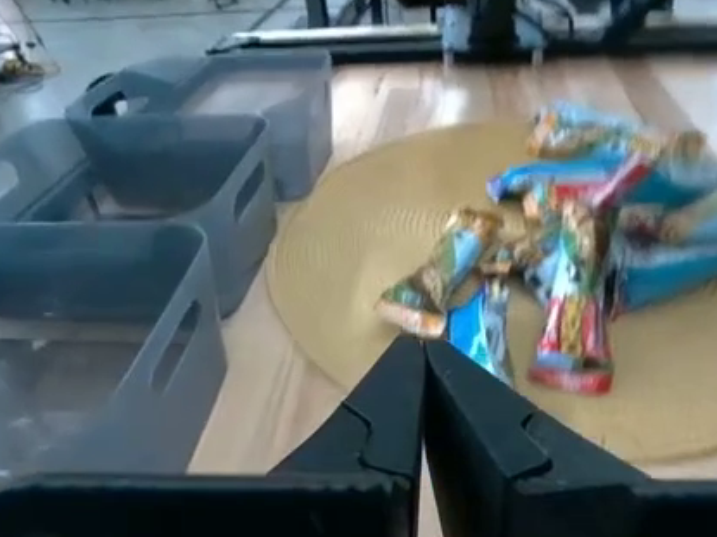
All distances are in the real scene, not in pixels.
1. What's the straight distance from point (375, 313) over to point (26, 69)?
4.270 m
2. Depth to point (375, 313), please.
0.338 m
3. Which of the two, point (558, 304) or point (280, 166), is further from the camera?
Point (280, 166)
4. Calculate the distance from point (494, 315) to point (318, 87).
0.267 m
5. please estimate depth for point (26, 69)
3.744 m
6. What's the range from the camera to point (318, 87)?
0.471 m
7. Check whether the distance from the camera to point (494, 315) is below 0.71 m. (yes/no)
Yes
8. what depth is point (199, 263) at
0.267 m
